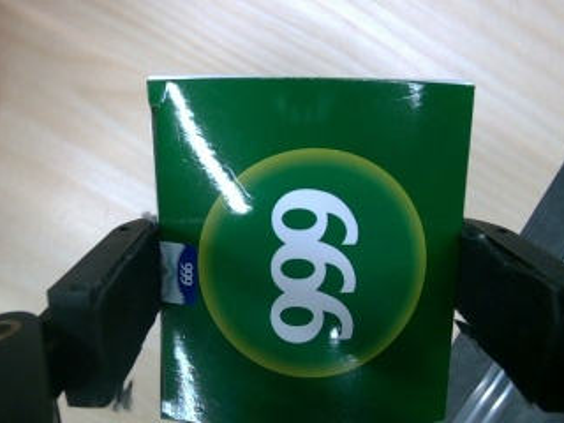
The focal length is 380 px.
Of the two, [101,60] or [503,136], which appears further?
[503,136]

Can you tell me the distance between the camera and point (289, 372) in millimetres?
94

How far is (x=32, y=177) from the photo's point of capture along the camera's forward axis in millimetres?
237

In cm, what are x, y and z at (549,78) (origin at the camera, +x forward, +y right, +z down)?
(25.5, 17.5, -8.7)

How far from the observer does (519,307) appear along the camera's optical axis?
2.88 inches

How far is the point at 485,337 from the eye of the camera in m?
0.083

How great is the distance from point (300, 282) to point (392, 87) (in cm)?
4.8

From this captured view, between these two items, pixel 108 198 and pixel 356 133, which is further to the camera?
pixel 108 198

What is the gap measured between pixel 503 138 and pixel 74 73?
0.278 meters

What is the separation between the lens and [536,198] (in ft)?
0.870

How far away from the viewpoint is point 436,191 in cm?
8.8

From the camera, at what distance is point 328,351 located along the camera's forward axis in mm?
93

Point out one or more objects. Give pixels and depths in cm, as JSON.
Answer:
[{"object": "glossy green box", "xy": [312, 247], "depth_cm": 9.0}]

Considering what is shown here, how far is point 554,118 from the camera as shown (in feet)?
0.848

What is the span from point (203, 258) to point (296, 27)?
19.6cm

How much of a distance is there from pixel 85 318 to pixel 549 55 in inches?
12.01

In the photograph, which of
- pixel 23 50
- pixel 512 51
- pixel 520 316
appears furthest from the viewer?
pixel 512 51

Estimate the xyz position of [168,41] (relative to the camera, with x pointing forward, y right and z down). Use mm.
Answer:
(233, -70, -105)
